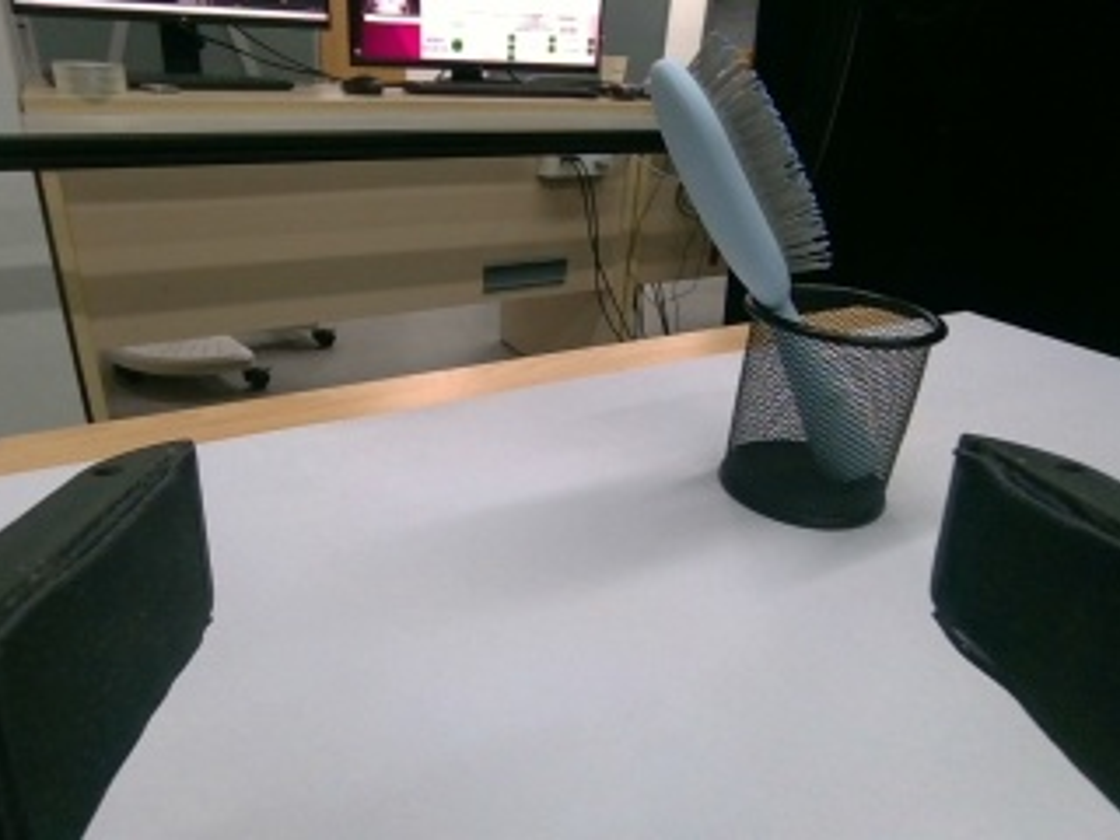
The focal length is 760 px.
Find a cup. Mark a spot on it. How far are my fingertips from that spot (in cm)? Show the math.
Where the fingertips would meet: pixel (556, 470), depth ≈ 11.4 cm
Cup: pixel (831, 362), depth ≈ 33.1 cm
Ahead = object depth - fingertip depth = 33.1 - 11.4 = 21.7 cm
Right of the fingertips ≈ 13.9 cm
Down from the fingertips ≈ -3.3 cm
Distance = √(ahead² + right² + down²) = √(21.7² + 13.9² + (-3.3)²) = 26.0 cm
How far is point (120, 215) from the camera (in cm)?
127.6
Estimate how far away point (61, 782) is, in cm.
6.3
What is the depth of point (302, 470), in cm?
40.0
